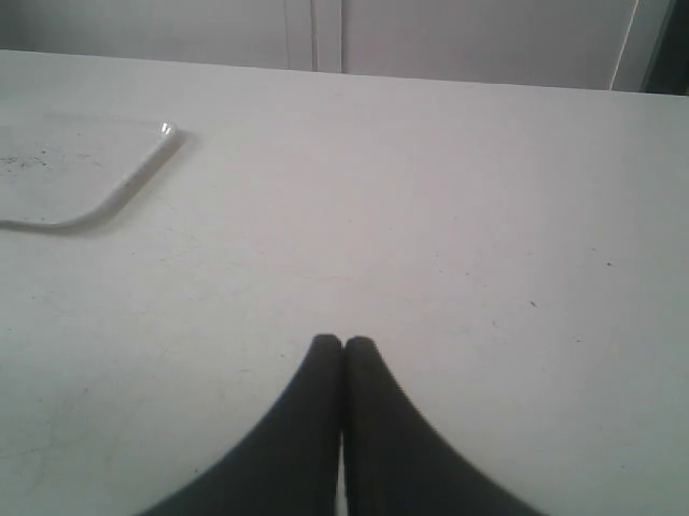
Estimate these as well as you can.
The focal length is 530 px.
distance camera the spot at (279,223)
43.1 cm.
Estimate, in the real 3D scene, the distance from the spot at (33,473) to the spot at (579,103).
61.7 cm.
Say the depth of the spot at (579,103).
61.8 cm.
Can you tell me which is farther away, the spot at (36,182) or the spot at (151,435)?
The spot at (36,182).
